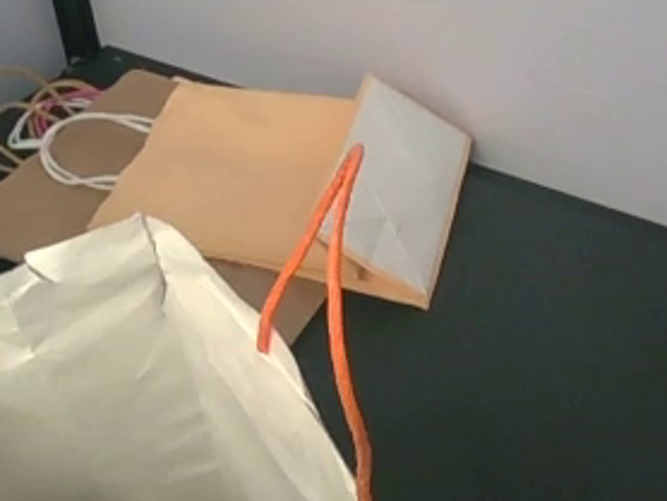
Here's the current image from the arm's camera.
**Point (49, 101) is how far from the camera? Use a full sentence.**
In this image, the depth of point (49, 101) is roughly 88.8 centimeters.

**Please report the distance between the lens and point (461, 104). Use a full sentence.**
The camera sees point (461, 104) at a depth of 80.7 centimeters.

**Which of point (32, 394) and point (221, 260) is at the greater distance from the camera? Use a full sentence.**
Of point (32, 394) and point (221, 260), the more distant from the viewpoint is point (221, 260).

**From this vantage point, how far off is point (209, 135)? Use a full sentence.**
Looking through the camera, point (209, 135) is about 80.1 centimeters away.

